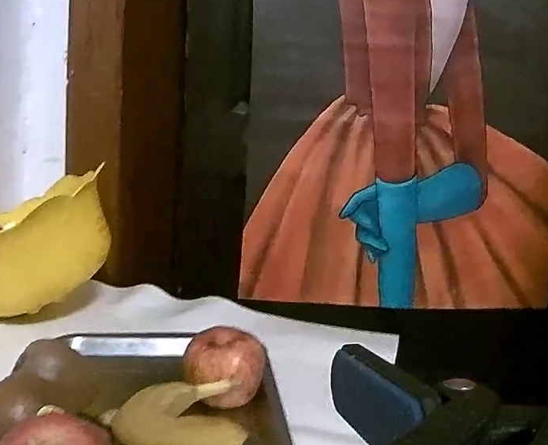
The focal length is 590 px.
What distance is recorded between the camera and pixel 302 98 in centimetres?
94.8

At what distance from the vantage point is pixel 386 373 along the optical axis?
0.113 meters

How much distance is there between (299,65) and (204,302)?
440 mm

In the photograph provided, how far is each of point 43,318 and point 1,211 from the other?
7.86 inches

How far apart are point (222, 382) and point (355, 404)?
0.314 m

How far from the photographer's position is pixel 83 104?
0.732m

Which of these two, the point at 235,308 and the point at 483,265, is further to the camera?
the point at 483,265

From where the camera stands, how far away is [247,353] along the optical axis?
0.443 m

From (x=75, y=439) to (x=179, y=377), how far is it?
0.206 metres

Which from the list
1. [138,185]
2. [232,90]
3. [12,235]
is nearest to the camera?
[12,235]

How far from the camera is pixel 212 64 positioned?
92.8cm

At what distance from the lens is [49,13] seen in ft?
2.369

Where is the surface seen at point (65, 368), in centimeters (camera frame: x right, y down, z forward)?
(-14.4, 10.5, 39.4)

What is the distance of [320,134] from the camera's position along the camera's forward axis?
0.961 metres

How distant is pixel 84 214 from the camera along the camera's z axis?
0.576 meters

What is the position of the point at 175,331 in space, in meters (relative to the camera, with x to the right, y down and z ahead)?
(-0.102, 0.115, 0.615)

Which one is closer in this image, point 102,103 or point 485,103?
point 102,103

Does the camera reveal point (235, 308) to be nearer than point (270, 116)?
Yes

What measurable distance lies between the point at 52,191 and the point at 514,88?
776mm

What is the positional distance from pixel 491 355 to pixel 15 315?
0.856 metres

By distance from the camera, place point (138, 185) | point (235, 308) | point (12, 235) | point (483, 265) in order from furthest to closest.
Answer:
point (483, 265) → point (138, 185) → point (235, 308) → point (12, 235)

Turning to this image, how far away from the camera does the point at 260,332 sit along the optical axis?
0.636 meters

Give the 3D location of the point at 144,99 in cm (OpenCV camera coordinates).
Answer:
(-17.7, -17.1, 80.2)
